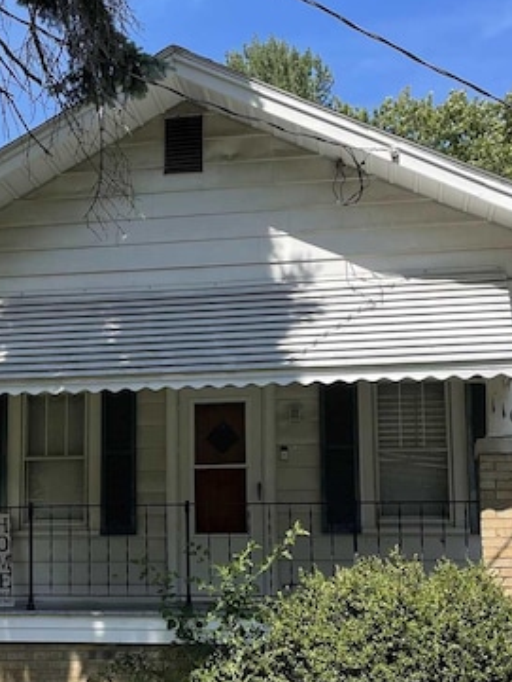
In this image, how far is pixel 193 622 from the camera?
895 cm

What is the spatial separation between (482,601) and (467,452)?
2.79 m

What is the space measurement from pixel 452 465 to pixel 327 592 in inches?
112

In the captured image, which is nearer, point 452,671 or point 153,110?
point 452,671

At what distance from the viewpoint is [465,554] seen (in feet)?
34.2

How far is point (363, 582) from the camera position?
8309 millimetres

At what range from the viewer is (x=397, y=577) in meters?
8.40

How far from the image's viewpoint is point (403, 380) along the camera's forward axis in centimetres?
999

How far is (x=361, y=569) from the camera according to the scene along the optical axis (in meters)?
8.56

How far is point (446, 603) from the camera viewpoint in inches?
315

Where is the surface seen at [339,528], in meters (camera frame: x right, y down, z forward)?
(0.79, 1.79, 10.61)

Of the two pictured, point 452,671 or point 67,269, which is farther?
point 67,269

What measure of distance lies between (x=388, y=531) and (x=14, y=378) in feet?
12.7

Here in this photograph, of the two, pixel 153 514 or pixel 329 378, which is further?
pixel 153 514

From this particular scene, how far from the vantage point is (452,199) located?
965 centimetres

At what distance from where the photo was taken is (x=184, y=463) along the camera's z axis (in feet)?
36.3

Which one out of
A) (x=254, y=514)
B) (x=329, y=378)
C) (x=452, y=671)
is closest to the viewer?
(x=452, y=671)

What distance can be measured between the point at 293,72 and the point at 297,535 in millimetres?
24487

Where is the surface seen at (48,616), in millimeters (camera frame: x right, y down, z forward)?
(-1787, 2381, 9301)

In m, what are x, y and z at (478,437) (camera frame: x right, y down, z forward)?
(2.06, 0.91, 10.58)

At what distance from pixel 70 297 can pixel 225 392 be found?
77.0 inches

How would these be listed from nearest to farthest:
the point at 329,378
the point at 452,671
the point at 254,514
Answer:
the point at 452,671 → the point at 329,378 → the point at 254,514

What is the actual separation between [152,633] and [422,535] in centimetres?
284
